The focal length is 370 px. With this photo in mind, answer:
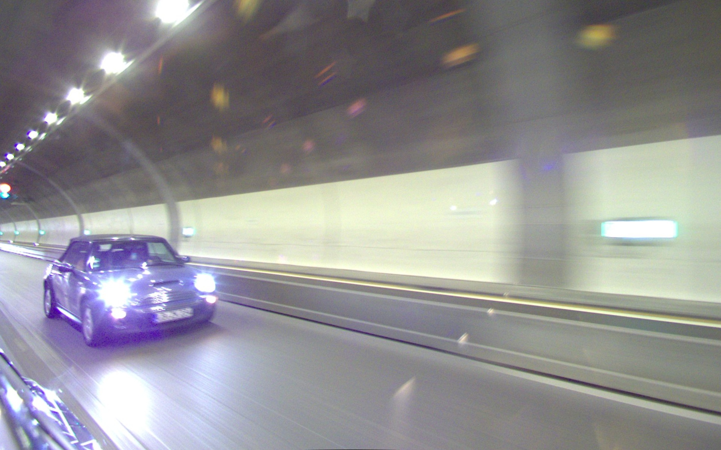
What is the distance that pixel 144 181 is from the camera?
2241 cm

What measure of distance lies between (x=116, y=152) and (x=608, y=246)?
23574 mm

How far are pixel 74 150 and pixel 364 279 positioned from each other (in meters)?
23.6

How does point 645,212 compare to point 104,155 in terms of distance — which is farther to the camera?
point 104,155

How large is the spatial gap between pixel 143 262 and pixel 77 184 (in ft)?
95.9

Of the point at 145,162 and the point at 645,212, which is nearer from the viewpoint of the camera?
the point at 645,212

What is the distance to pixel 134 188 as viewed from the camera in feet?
78.4

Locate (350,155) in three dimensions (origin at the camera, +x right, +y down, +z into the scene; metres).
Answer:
(-0.16, -2.12, 11.94)

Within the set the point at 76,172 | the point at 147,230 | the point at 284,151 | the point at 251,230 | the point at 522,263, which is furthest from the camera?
the point at 76,172

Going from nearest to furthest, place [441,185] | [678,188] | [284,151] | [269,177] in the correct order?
[678,188] → [441,185] → [284,151] → [269,177]

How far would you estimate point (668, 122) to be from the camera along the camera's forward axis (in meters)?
6.98

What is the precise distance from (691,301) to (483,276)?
3.91 metres

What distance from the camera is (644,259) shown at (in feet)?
24.4

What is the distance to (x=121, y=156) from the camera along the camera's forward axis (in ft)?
70.5

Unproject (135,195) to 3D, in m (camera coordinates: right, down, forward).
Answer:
(-14.22, -1.78, 24.32)

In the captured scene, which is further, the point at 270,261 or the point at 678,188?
the point at 270,261

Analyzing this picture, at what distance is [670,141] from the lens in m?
7.07

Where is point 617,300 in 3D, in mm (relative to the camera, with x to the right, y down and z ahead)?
(4746, 1349, 6768)

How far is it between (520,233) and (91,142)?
2353 cm

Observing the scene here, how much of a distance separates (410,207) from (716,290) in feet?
22.1

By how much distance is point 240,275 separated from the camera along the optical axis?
471 inches

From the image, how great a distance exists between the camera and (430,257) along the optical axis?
10543mm

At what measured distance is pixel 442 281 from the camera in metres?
9.52
